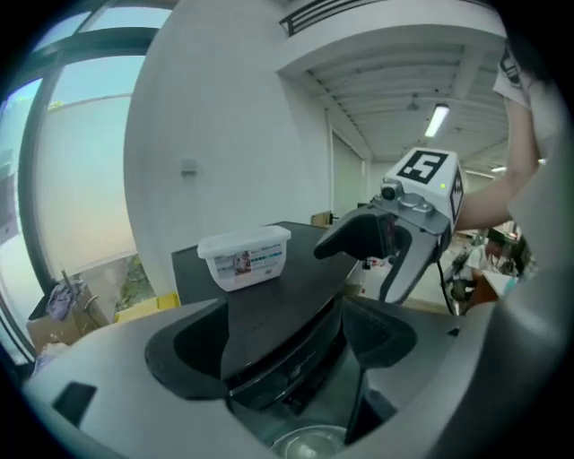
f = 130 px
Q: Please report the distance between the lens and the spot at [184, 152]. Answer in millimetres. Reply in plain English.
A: The distance from the camera to the spot at [184, 152] is 610 mm.
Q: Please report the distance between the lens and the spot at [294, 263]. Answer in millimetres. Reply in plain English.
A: The distance from the camera to the spot at [294, 263] is 331 mm.
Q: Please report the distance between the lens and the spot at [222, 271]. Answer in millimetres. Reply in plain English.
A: The distance from the camera to the spot at [222, 271] is 210 mm.
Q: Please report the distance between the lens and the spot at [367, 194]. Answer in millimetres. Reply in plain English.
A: The distance from the camera to the spot at [367, 194] is 3964 mm.
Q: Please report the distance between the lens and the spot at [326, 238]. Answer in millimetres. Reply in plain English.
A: The distance from the camera to the spot at [326, 238] is 180 mm.
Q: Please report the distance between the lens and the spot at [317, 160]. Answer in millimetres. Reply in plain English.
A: The distance from the camera to the spot at [317, 160] is 1681 mm.
